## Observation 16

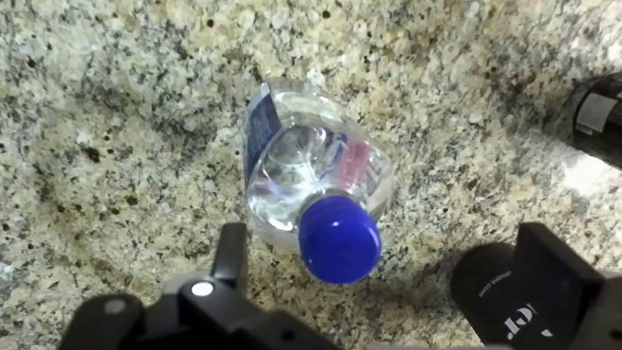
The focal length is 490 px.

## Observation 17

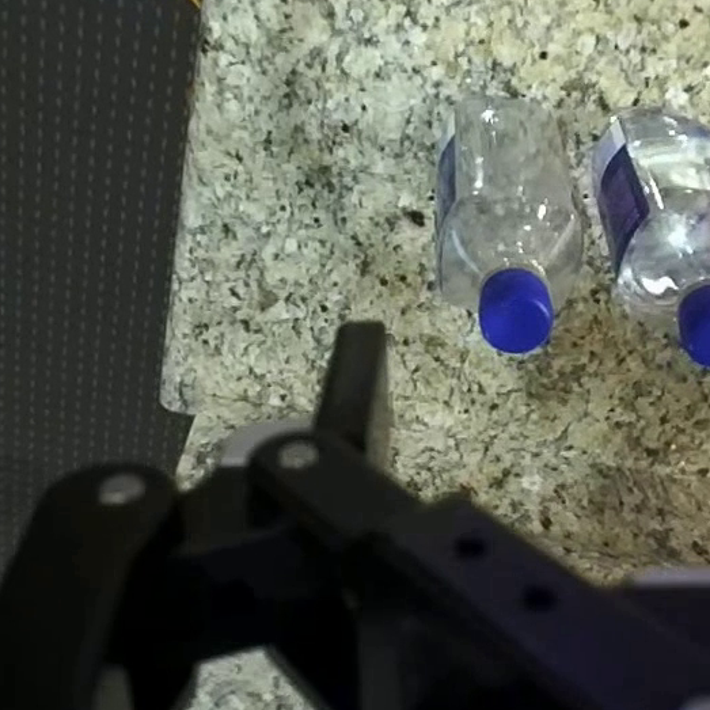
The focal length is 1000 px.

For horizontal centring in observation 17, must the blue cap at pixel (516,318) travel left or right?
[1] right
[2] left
2

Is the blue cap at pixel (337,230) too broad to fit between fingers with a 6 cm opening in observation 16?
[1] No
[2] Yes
1

